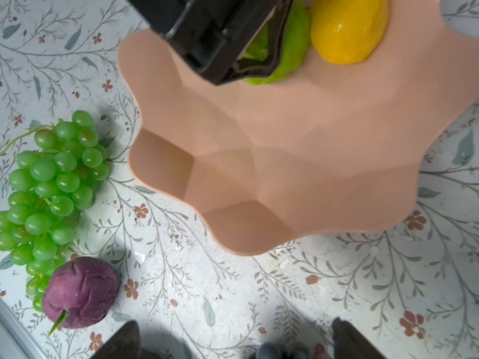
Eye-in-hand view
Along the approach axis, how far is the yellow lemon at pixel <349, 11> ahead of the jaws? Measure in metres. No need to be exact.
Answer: Something like 0.14 metres.
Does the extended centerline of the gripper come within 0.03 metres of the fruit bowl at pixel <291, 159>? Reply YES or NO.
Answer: NO
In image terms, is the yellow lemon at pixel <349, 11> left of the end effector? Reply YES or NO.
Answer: NO
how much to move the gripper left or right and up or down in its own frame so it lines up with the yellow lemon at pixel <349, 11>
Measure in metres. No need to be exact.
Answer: Go 0.08 metres to the right and 0.12 metres up.
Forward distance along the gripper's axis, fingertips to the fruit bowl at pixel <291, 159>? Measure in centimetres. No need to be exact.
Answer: Something like 15 centimetres.
